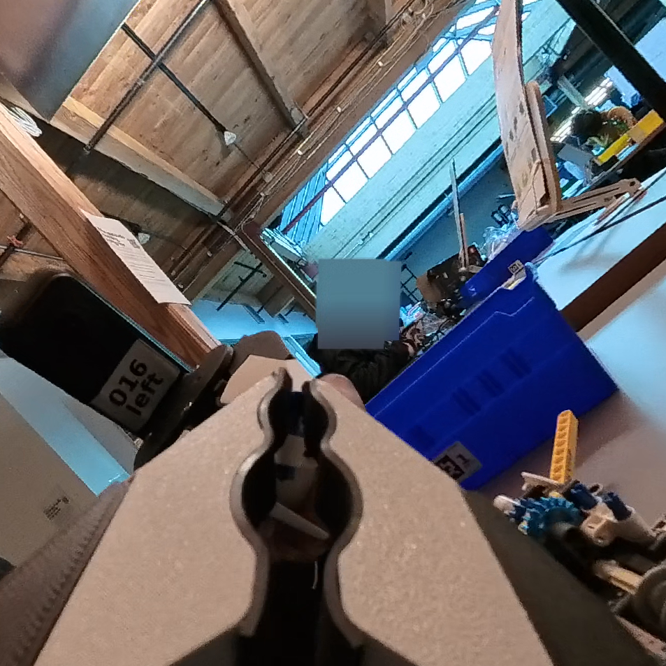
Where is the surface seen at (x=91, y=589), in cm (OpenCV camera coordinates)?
(-3.2, 3.5, 6.9)

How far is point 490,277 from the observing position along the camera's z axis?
1.965 meters

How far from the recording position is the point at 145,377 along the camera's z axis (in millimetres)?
270

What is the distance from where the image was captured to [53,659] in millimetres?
59

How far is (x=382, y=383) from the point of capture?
2232 mm

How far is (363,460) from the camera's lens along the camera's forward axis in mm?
99

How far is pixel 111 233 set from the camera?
2.059 metres

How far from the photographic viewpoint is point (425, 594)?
7.1cm

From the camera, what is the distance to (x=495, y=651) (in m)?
0.064

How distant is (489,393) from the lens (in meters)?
0.440
